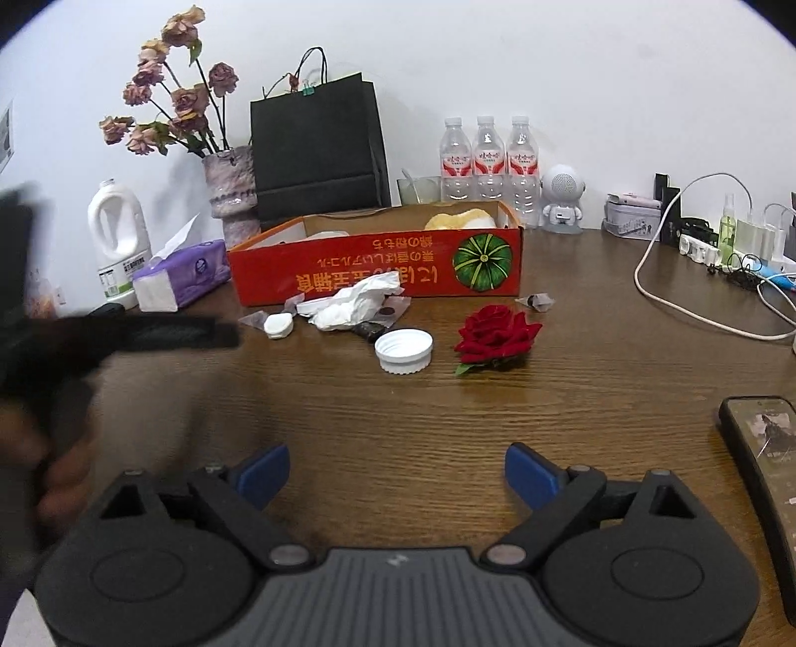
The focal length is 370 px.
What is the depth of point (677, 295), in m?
0.34
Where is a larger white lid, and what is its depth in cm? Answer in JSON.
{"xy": [404, 351], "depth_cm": 25.6}
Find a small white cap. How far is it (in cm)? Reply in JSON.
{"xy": [278, 326], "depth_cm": 33.1}
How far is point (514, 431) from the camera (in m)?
0.20
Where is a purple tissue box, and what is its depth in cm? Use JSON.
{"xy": [184, 278], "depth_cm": 45.1}
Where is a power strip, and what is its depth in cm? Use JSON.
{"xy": [699, 250], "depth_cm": 43.9}
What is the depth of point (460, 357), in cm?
27.1
